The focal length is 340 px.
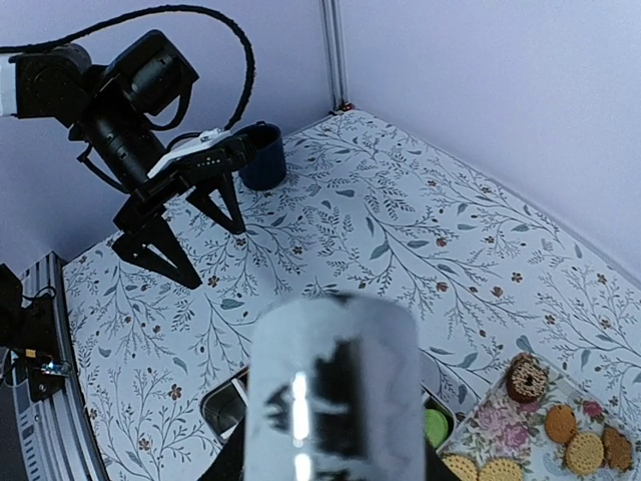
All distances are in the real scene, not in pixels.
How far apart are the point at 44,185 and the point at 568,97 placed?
2.834 ft

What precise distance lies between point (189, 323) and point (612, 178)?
0.617m

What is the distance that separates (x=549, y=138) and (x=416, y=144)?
0.847ft

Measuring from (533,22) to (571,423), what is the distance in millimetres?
495

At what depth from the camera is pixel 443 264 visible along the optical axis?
1.419ft

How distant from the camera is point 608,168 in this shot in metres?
0.354

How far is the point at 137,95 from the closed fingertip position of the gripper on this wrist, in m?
0.294

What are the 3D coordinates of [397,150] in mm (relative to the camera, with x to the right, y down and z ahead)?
(140, -163, 610)

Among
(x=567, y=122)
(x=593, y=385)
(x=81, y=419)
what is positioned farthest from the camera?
(x=567, y=122)

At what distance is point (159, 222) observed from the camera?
0.259m

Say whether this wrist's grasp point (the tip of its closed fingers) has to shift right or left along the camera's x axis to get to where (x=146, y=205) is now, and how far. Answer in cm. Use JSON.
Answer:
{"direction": "left", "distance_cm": 15.3}

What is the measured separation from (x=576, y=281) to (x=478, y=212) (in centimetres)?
18.3

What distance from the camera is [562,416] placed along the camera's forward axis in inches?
10.51

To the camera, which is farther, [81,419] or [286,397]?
[81,419]

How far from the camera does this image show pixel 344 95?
76.7 centimetres

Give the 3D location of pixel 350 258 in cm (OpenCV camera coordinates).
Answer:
(3.8, 2.6, 45.8)

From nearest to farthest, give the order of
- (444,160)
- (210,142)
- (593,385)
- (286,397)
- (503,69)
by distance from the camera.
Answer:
(286,397)
(210,142)
(593,385)
(503,69)
(444,160)

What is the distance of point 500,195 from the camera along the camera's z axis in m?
0.504

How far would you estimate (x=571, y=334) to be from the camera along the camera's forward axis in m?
0.334

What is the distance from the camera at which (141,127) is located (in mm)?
280

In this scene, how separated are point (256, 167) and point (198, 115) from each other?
19.1cm

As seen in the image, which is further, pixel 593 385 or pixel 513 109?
pixel 513 109

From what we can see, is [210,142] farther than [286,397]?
Yes

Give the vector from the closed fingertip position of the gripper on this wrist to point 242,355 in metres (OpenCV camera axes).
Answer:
(-0.094, 0.085, 0.286)

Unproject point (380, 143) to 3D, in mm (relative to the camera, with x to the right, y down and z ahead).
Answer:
(112, -181, 631)

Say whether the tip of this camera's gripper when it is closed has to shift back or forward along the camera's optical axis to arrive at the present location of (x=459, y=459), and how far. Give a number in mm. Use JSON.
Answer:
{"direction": "back", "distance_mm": 36}

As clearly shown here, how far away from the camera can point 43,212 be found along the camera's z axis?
0.502 meters
